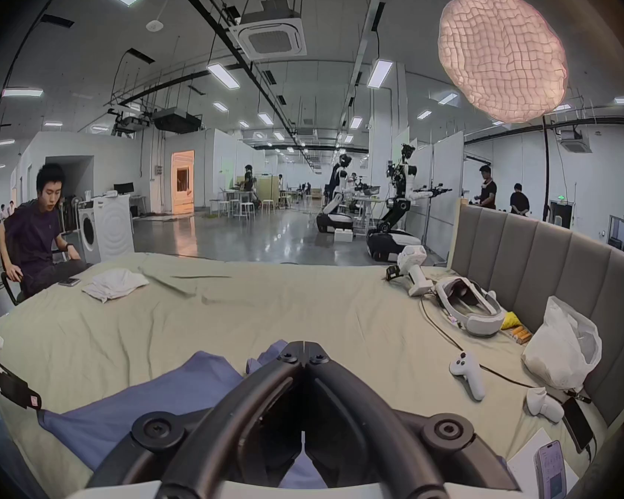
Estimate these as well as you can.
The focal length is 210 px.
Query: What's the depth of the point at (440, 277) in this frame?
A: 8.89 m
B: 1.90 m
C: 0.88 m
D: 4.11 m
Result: C: 0.88 m
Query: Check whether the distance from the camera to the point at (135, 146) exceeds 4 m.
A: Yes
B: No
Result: A: Yes
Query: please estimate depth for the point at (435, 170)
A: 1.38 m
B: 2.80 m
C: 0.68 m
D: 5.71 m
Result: B: 2.80 m
